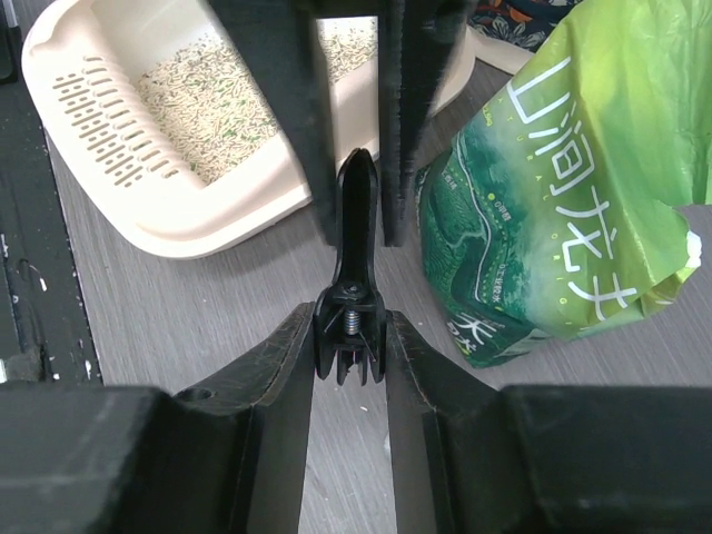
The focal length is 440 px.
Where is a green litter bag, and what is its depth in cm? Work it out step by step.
Pixel: (554, 234)
Edges: (564, 21), (564, 337)
Size in pixels = 337 - 21 = 316 px
Real size ≈ 18.6 cm
Depth = focal length * real size / size in pixels = 440 * 18.6 / 316 = 25.9 cm
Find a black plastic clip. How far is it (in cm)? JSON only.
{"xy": [349, 312], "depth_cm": 14.1}
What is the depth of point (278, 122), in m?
0.116
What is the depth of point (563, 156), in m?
0.262
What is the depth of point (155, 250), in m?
0.337
